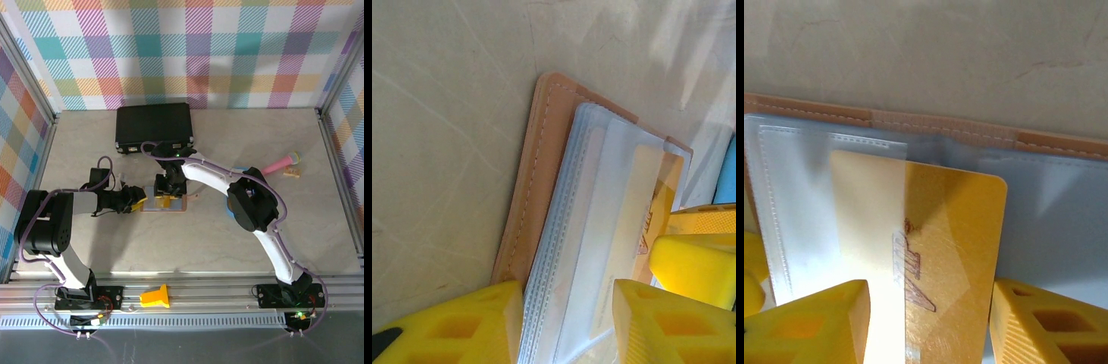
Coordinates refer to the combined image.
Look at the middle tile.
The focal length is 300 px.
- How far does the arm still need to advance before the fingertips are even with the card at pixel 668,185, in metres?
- 0.073 metres
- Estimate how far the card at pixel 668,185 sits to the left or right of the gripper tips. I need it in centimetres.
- right by 5.5 centimetres
